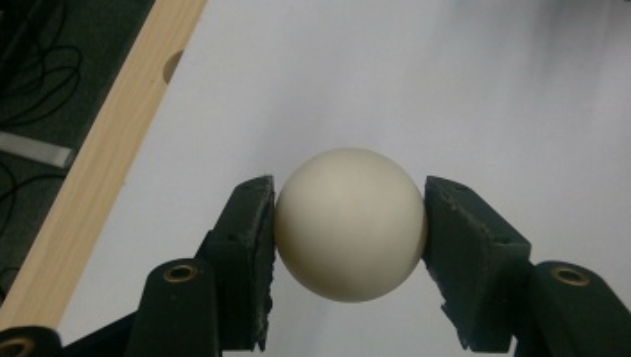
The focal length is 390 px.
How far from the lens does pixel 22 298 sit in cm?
39.9

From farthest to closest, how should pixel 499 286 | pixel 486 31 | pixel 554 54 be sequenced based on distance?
pixel 486 31, pixel 554 54, pixel 499 286

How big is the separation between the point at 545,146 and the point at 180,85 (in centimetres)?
35.2

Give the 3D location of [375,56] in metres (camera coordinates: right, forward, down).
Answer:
(0.057, 0.371, -0.116)

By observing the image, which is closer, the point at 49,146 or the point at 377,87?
the point at 377,87

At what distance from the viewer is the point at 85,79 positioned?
56.63 inches

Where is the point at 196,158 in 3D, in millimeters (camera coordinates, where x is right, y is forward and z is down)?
(-116, 379, -19)

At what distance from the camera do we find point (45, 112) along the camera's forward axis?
4.684ft

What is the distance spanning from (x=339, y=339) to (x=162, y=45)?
0.391 metres

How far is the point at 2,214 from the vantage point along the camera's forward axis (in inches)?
51.70

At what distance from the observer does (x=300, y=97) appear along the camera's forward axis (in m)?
0.375

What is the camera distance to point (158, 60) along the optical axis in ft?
1.524

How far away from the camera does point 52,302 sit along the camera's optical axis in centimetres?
38.6

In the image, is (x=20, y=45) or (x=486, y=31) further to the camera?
(x=20, y=45)

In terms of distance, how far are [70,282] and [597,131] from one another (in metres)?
0.496

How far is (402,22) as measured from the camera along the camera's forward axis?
0.376 m

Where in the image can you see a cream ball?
[348,225]

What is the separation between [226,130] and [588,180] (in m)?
0.311
